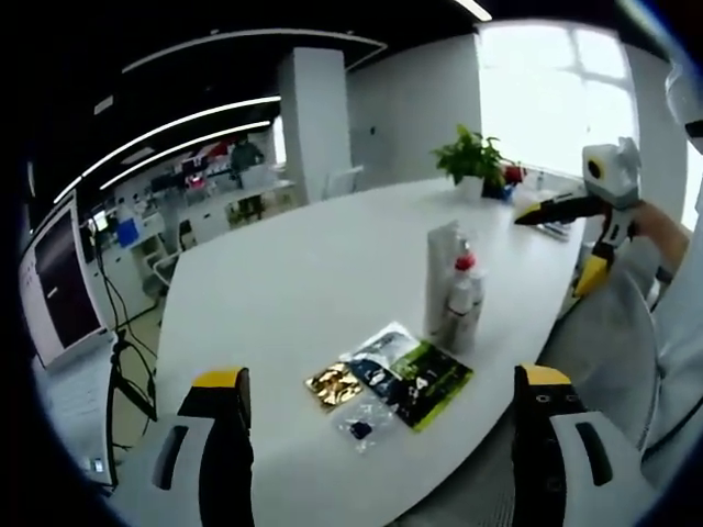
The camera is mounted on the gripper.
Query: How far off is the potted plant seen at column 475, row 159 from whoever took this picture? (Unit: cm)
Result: The depth is 93.9 centimeters.
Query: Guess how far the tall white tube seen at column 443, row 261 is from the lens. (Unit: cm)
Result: Estimated at 26.3 centimeters.
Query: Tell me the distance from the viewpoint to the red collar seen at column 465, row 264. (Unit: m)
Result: It's 0.298 meters away.
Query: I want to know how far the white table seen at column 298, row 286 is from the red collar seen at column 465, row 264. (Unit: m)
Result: It comes to 0.371 meters.
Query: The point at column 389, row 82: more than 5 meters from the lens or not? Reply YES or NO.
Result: NO
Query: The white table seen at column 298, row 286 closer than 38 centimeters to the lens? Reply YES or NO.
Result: NO
